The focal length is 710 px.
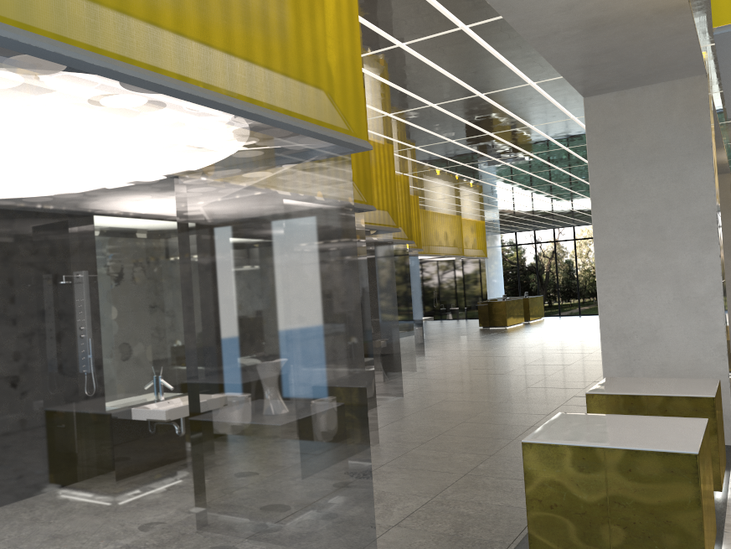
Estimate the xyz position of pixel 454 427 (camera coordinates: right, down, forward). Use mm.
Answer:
(1515, 2737, 13381)

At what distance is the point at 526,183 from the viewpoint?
87.9 ft

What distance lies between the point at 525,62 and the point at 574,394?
797 centimetres

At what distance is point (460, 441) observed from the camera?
1215 centimetres

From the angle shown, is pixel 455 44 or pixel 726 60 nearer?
pixel 726 60

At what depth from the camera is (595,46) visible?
9.67 m

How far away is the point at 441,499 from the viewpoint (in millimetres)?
8868

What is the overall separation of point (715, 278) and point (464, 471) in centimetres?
470

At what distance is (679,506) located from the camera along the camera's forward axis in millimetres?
6157

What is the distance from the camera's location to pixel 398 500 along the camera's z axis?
8.79 meters

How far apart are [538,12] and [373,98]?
505cm

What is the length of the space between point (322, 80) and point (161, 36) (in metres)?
2.10

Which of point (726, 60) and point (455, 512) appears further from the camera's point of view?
point (455, 512)

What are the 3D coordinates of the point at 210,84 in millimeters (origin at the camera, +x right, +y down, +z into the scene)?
(-1026, -1274, 4704)

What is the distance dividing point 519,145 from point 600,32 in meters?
9.99

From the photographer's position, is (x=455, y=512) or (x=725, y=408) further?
(x=725, y=408)

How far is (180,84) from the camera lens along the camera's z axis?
172 inches

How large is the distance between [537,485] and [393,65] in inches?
270

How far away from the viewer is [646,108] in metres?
12.0

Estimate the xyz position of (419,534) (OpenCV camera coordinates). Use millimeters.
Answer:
(515, 2676, 7587)

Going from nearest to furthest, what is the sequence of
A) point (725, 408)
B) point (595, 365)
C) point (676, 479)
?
point (676, 479), point (725, 408), point (595, 365)

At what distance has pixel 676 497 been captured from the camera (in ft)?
20.2

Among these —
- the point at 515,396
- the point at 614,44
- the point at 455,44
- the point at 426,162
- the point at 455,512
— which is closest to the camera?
the point at 455,512
